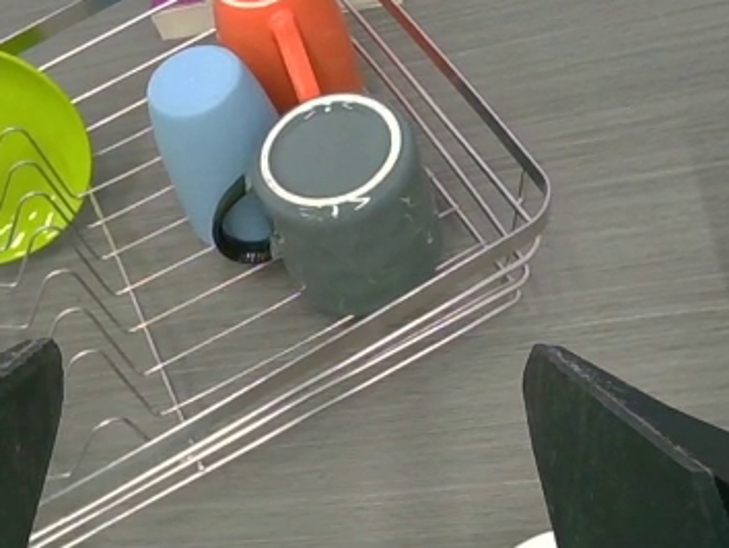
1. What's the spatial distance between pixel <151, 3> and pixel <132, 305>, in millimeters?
295 mm
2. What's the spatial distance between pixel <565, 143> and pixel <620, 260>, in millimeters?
88 mm
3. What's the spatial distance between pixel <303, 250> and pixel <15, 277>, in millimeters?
261 mm
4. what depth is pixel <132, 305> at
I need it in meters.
0.515 m
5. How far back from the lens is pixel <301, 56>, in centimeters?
44.3 cm
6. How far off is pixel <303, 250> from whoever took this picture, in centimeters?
40.2 cm
